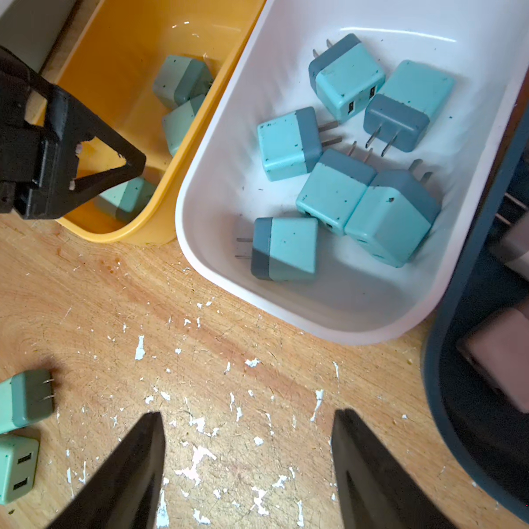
1. Which is more near to the fingers, the teal plug at (23, 395) or the white tray at (366, 300)? Answer in a sentence.
Given the teal plug at (23, 395) and the white tray at (366, 300), the closer one to the gripper is the white tray.
